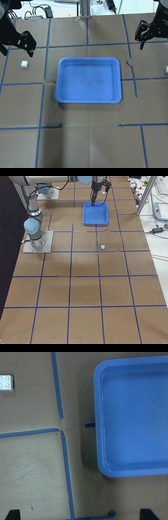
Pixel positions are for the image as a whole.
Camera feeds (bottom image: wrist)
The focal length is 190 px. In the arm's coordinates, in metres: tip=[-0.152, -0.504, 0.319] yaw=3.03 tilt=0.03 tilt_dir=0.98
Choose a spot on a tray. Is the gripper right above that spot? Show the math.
Tray: at (148, 419)
Where the gripper would land: (72, 447)
Gap right in the picture ≈ 0.184 m
Gap up in the picture ≈ 0.068 m
Picture right, in the arm's axes = (cos(yaw), sin(yaw)) = (cos(3.03), sin(3.03)) = (-0.994, 0.111)
Picture up, in the arm's axes = (-sin(yaw), cos(yaw)) = (-0.111, -0.994)
Move = gap right × picture right + gap up × picture up = 0.184 × (-0.994, 0.111) + 0.068 × (-0.111, -0.994) = (-0.190, -0.047) m
Goal = tip + move = (-0.152, -0.504) + (-0.190, -0.047) = (-0.342, -0.551) m
Distance to move = √((-0.190)² + (-0.047)²) = 0.196 m
Lined up (within 0.02 m)? 0.196 ≥ 0.02, so no
